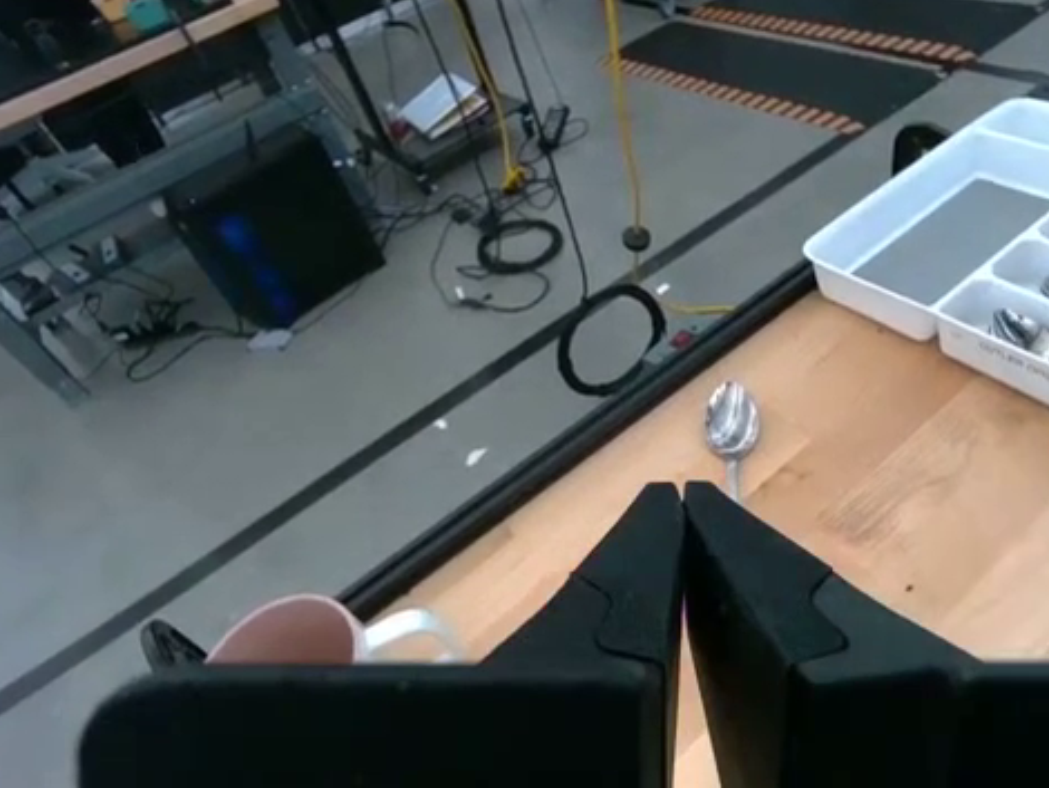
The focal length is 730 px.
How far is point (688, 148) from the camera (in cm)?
261.5
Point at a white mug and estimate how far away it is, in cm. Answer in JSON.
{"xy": [300, 630], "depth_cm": 40.9}
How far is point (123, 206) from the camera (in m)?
2.199
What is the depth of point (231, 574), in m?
1.697
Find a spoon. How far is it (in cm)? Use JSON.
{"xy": [730, 411], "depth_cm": 52.6}
